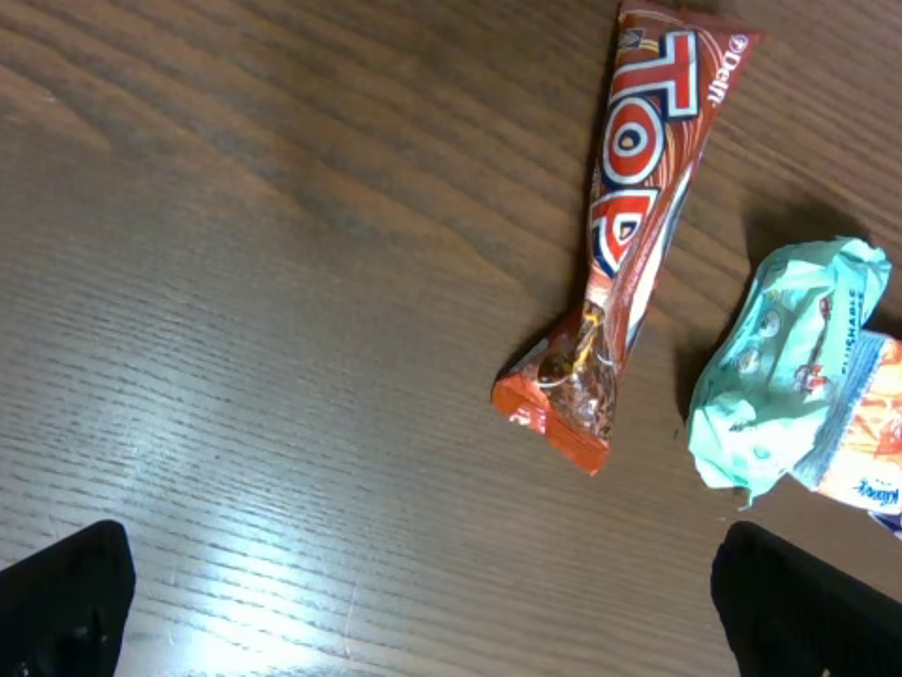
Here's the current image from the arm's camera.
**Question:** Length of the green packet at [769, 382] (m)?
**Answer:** 0.110 metres

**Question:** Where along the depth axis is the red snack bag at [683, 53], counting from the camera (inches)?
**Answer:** 8.2 inches

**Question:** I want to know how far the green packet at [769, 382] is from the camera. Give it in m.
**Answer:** 0.241 metres

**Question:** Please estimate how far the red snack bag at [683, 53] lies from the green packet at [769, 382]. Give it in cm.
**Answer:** 12.9 centimetres

